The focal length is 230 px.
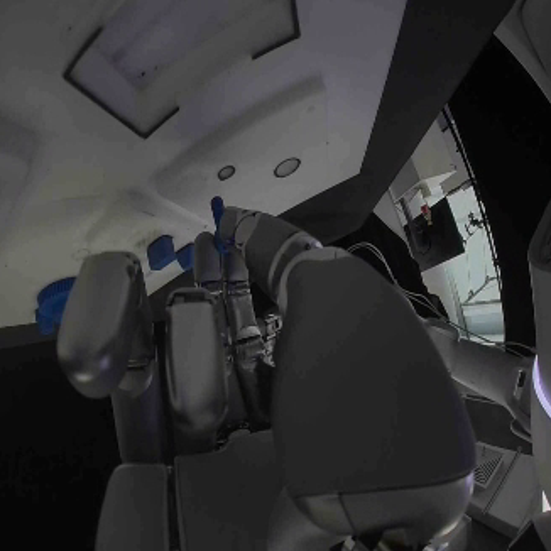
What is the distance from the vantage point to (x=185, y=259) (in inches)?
8.54

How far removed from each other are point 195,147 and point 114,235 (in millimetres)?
85

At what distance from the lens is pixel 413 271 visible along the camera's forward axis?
1.425 m

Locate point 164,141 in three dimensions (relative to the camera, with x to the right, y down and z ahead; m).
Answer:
(-0.058, -0.056, 0.104)

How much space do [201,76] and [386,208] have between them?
5.698 feet

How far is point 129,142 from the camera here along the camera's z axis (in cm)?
9.2

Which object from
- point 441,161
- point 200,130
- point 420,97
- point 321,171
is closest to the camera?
point 200,130

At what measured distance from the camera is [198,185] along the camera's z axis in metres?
0.147

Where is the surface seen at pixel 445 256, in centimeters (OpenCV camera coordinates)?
(123.9, -13.2, 137.8)

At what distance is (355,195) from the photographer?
1.119 feet

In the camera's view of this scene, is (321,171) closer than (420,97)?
No

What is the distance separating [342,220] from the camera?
465 millimetres

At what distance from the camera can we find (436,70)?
11.8 cm

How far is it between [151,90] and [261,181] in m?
0.123

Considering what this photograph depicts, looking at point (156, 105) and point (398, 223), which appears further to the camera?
point (398, 223)

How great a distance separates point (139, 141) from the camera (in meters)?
0.095

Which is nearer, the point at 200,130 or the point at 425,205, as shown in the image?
the point at 200,130

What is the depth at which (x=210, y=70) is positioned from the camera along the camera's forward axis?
67 millimetres

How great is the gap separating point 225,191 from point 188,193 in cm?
3.1

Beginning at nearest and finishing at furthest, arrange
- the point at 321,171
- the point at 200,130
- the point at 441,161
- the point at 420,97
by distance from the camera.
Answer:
the point at 200,130 → the point at 420,97 → the point at 321,171 → the point at 441,161

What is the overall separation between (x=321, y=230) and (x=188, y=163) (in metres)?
0.372

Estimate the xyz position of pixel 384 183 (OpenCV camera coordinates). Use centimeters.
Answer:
(18.0, -12.6, 34.2)
